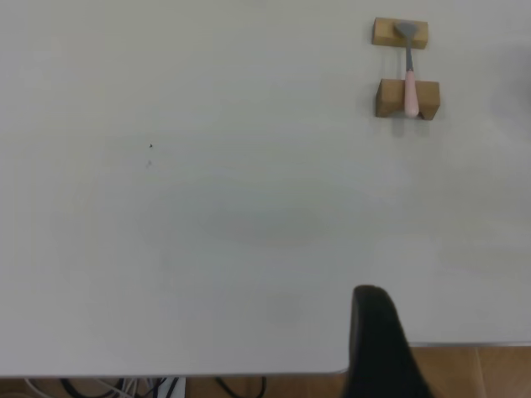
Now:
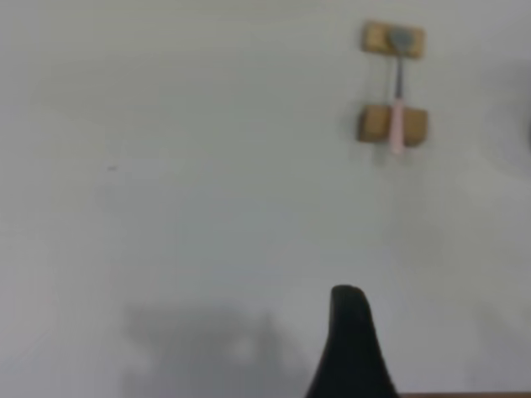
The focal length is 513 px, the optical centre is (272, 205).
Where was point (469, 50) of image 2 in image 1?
[471, 39]
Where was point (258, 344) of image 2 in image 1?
[291, 297]
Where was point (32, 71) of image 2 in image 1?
[78, 73]
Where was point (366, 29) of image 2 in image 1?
[375, 25]
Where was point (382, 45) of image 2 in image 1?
[390, 35]
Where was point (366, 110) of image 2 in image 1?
[381, 84]
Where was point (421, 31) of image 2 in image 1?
[425, 23]
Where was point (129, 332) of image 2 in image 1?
[165, 290]
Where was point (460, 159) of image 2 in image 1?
[474, 127]
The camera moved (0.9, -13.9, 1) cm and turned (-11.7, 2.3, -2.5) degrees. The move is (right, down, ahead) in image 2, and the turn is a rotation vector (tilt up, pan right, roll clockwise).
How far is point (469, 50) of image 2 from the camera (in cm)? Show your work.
In image 1: (471, 39)
Lens distortion: small
Without the rotation = (471, 39) rotated by (11.7, -2.3, 2.5) degrees = (474, -73)
Shift in y = -73 - 50 = -123 px
Pixels from centre = -73 - 205 = -278 px
Depth = (focal length * move down - pixels from centre * move ahead) / shift = (513 * (-13.9) - (-278) * 1) / (-123) = (-7130.7 - (-278)) / (-123) = -6852.7 / (-123) = 55.7 cm
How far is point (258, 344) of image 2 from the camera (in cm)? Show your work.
In image 1: (291, 297)
Lens distortion: small
Without the rotation = (291, 297) rotated by (11.7, -2.3, 2.5) degrees = (269, 192)
Shift in y = 192 - 344 = -152 px
Pixels from centre = 192 - 205 = -13 px
Depth = (focal length * move down - pixels from centre * move ahead) / shift = (513 * (-13.9) - (-13) * 1) / (-152) = (-7130.7 - (-13)) / (-152) = -7117.7 / (-152) = 46.8 cm
